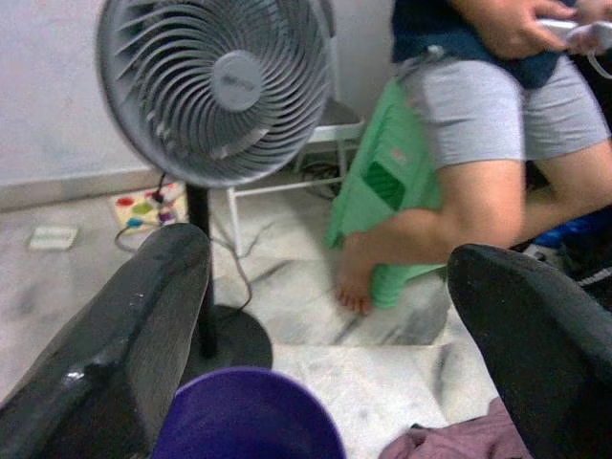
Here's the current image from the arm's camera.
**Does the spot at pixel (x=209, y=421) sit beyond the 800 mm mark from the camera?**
no

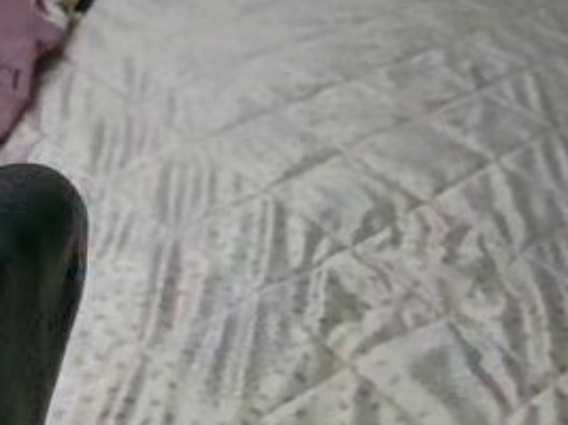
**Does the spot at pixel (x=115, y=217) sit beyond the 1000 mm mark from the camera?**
no

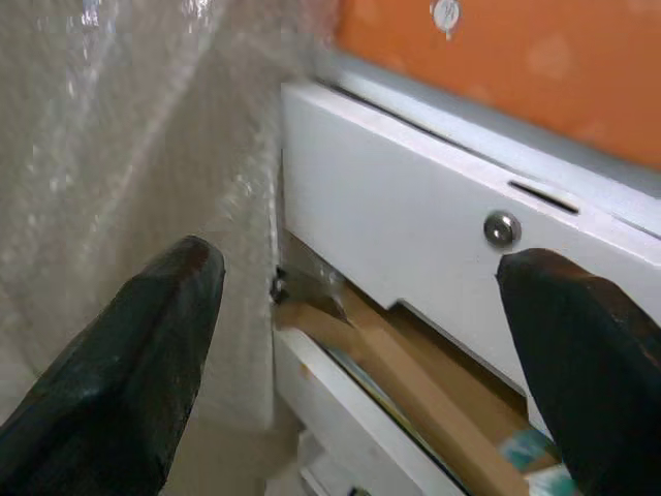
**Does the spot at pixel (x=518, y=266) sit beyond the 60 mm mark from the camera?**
yes

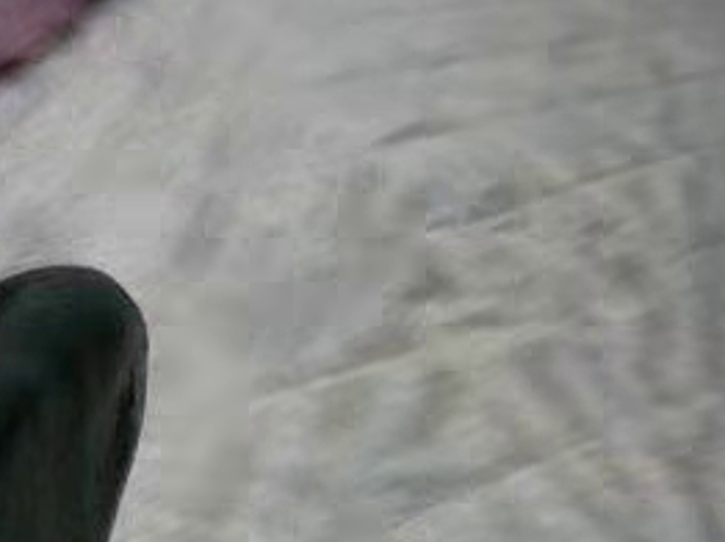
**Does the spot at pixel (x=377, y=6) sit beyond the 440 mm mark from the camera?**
yes

